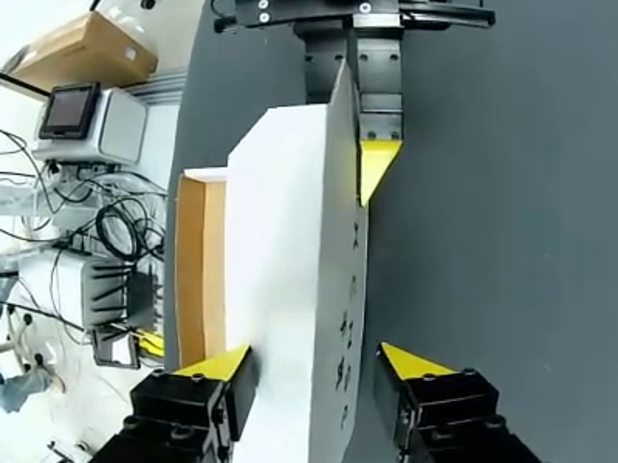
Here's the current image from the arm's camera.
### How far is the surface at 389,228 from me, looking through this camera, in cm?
26.1cm

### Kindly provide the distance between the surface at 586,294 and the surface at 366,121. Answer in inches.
11.1in

